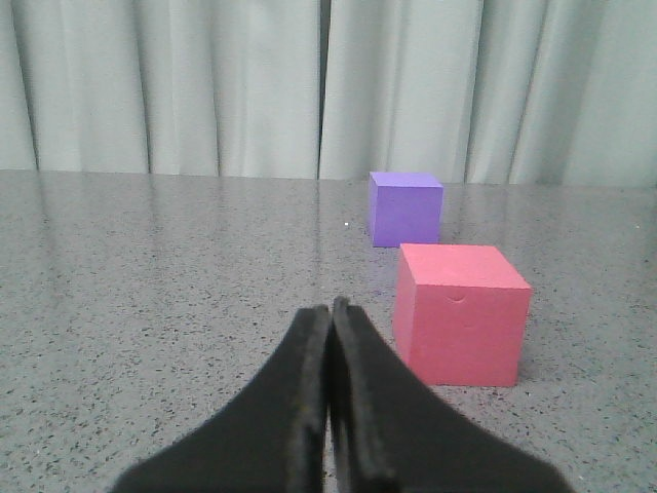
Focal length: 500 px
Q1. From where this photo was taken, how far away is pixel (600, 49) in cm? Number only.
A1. 68.5

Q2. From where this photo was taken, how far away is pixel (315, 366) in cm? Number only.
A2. 9.0

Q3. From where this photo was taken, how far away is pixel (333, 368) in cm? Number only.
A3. 10.8

